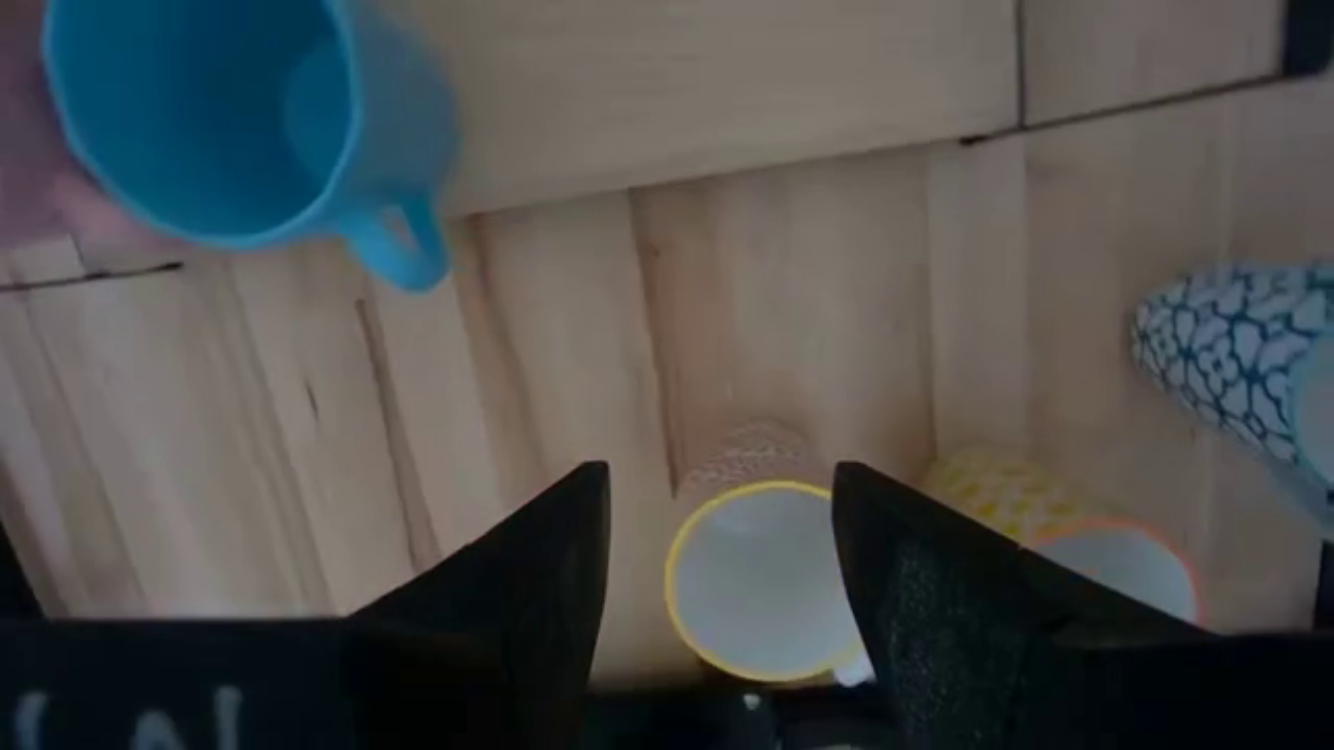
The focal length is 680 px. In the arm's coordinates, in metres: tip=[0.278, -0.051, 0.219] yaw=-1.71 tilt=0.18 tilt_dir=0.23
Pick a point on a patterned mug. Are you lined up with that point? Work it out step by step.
Patterned mug: at (1234, 342)
Going straight down, the gripper lands at: (725, 336)
Offset right in the image ≈ 0.200 m
Offset up in the image ≈ 0.004 m
Image right, in the arm's axes = (cos(yaw), sin(yaw)) = (cos(-1.71), sin(-1.71)) = (-0.139, -0.990)
Image up, in the arm's axes = (-sin(yaw), cos(yaw)) = (0.990, -0.139)
Move = offset right × image right + offset up × image up = 0.200 × (-0.139, -0.990) + 0.004 × (0.990, -0.139) = (-0.024, -0.199) m
Goal = tip + move = (0.278, -0.051) + (-0.024, -0.199) = (0.254, -0.250) m
Length of the move = √((-0.024)² + (-0.199)²) = 0.200 m
Lined up (within 0.02 m)? 0.200 ≥ 0.02, so no
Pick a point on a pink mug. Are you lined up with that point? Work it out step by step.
Pink mug: at (57, 205)
Going straight down, the gripper lands at: (725, 336)
Offset right in the image ≈ -0.209 m
Offset up in the image ≈ 0.056 m
Image right, in the arm's axes = (cos(yaw), sin(yaw)) = (cos(-1.71), sin(-1.71)) = (-0.139, -0.990)
Image up, in the arm's axes = (-sin(yaw), cos(yaw)) = (0.990, -0.139)
Move = offset right × image right + offset up × image up = -0.209 × (-0.139, -0.990) + 0.056 × (0.990, -0.139) = (0.084, 0.199) m
Goal = tip + move = (0.278, -0.051) + (0.084, 0.199) = (0.362, 0.148) m
Length of the move = √(0.084² + 0.199²) = 0.216 m
Lined up (within 0.02 m)? 0.216 ≥ 0.02, so no
